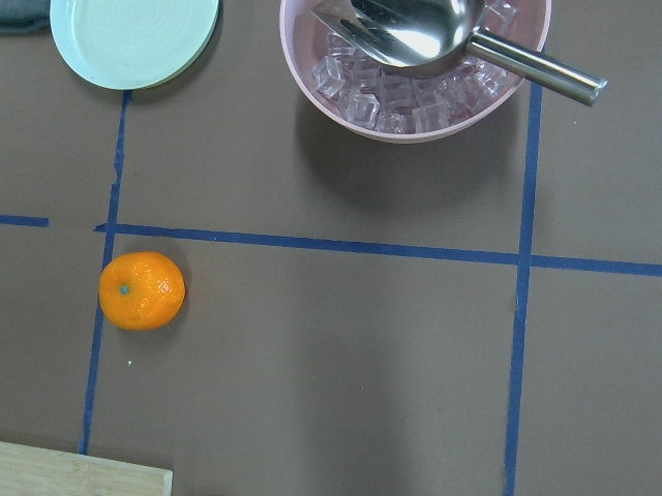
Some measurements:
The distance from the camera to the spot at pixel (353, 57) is 40.8 cm.
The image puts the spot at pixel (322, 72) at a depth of 40.6 cm.
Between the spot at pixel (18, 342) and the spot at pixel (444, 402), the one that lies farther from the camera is the spot at pixel (18, 342).
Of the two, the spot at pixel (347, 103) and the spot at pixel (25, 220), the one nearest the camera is the spot at pixel (347, 103).
